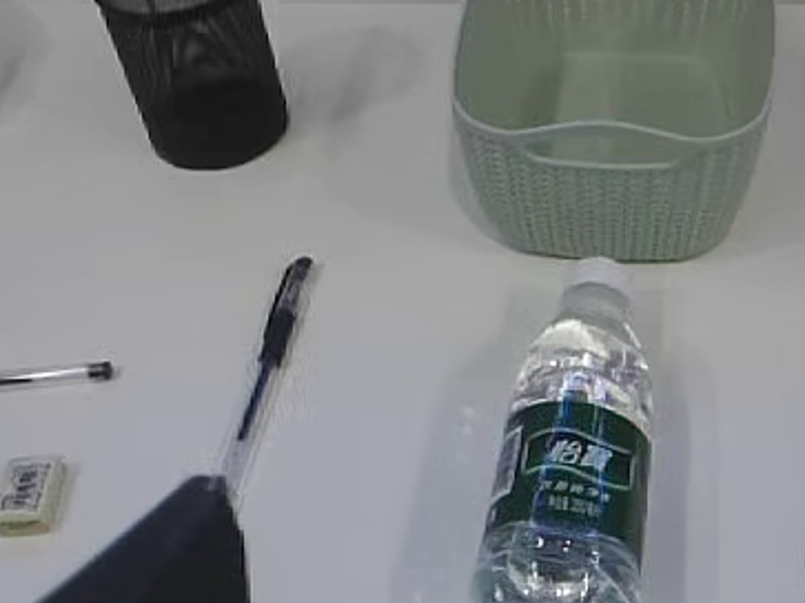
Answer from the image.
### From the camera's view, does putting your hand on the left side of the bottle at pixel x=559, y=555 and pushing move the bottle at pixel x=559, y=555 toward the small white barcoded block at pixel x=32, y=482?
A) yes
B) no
B

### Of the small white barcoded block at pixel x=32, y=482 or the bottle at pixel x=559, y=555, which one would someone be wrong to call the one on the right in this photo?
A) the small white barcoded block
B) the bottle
A

